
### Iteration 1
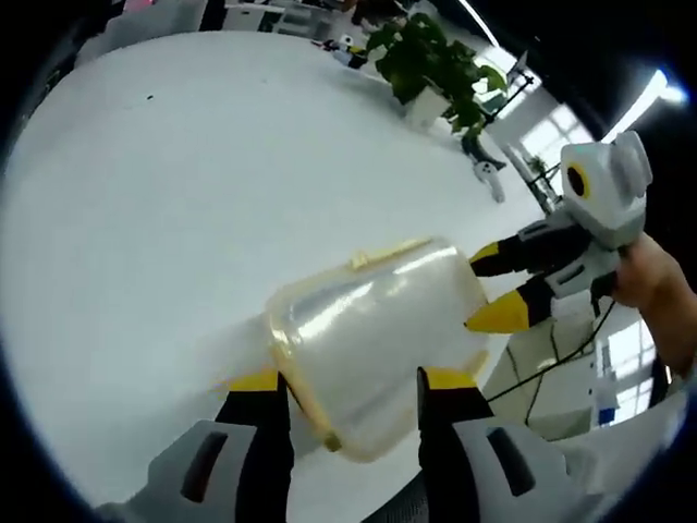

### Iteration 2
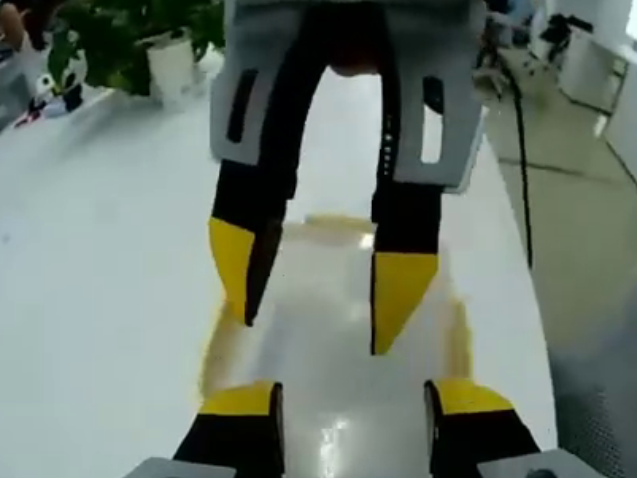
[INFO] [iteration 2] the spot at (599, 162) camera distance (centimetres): 176.1
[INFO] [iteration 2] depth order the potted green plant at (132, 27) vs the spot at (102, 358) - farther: potted green plant at (132, 27)
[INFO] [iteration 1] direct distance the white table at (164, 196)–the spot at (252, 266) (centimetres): 12.0
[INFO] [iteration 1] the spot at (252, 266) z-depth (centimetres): 18.2
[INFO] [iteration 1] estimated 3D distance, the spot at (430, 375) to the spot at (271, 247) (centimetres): 16.4
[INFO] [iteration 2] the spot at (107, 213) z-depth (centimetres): 33.2
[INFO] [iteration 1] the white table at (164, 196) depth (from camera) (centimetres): 16.1
